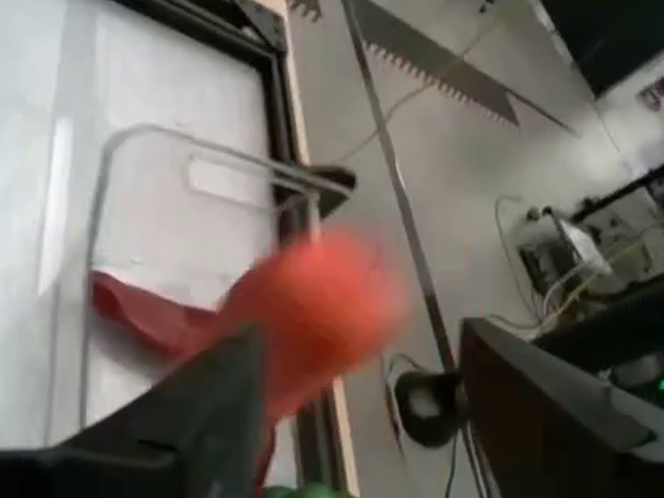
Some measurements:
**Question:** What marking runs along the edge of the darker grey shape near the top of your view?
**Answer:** A row of small tooth-like marks

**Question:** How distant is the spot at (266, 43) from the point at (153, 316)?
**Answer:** Around 0.31 meters.

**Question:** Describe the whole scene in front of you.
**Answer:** Your camera is tilted over a pale surface with a dark frame, where there is a thin wire-like loop and a curved red object. A blurry red-orange object is near your dark gripper jaws, and a bit of something green shows at the bottom edge. Beyond the frame is a grey floor with cables and electronic equipment to the right.

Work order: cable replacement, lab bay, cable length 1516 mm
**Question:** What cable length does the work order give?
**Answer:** 1516 mm

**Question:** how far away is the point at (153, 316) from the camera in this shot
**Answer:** Around 0.29 meters.

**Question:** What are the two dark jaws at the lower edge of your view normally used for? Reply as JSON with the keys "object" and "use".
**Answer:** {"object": "gripper jaws", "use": "grasping and holding objects"}

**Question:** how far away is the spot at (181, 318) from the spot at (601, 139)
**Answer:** Around 5.16 meters.

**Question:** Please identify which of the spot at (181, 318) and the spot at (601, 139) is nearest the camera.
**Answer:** The spot at (181, 318).

